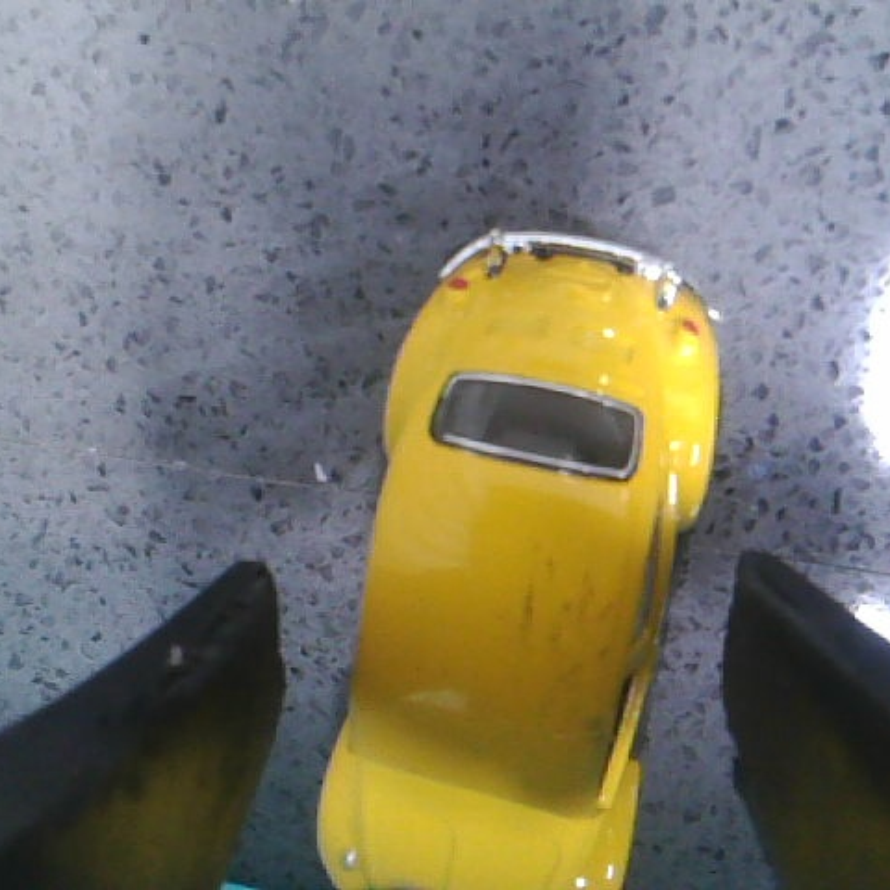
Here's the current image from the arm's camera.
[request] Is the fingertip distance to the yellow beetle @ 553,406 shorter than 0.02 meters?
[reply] No
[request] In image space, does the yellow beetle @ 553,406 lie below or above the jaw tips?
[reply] Above
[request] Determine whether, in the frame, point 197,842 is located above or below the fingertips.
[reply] Below
